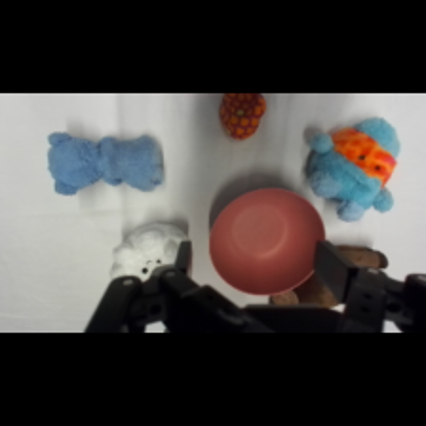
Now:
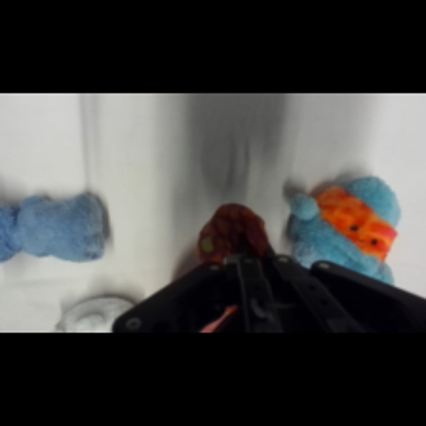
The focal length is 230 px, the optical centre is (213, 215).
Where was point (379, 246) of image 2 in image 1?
[381, 171]
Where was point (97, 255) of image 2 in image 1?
[159, 182]
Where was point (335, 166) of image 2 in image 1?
[347, 112]
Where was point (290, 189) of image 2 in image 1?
[309, 130]
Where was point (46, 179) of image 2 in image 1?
[115, 124]
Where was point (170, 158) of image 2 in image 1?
[213, 106]
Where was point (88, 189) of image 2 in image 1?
[147, 133]
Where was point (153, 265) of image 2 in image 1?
[196, 198]
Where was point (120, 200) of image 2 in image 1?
[172, 142]
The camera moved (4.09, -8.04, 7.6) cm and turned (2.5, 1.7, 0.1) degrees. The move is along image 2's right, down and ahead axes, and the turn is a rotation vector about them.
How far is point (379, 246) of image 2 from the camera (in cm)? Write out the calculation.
In image 1: (381, 171)
Lens distortion: small
Without the rotation = (381, 171) rotated by (-2.5, -1.7, -0.1) degrees = (370, 182)
Disparity in y = 182 - 246 = -64 px
Pixels from centre = 182 - 215 = -33 px
Depth = (focal length * move down - pixels from centre * move ahead) / disparity = (230 * (-8.04) - (-33) * 7.6) / (-64) = (-1849.2 - (-250.8)) / (-64) = -1598.4 / (-64) = 25.0 cm
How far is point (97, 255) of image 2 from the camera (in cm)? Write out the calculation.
In image 1: (159, 182)
Lens distortion: small
Without the rotation = (159, 182) rotated by (-2.5, -1.7, -0.1) degrees = (152, 192)
Disparity in y = 192 - 255 = -63 px
Pixels from centre = 192 - 215 = -23 px
Depth = (focal length * move down - pixels from centre * move ahead) / disparity = (230 * (-8.04) - (-23) * 7.6) / (-63) = (-1849.2 - (-174.8)) / (-63) = -1674.4 / (-63) = 26.6 cm
